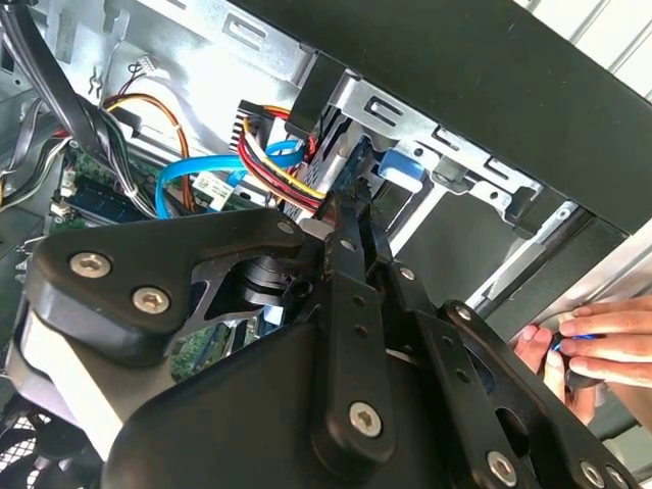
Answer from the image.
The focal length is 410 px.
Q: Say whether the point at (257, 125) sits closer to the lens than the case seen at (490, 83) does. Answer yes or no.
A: No
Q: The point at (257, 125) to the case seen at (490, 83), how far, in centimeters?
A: It's about 8.7 centimetres.
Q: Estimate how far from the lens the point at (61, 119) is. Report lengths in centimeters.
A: The camera is 17.0 centimetres from the point at (61, 119).
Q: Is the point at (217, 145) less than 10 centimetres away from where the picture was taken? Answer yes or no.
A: No
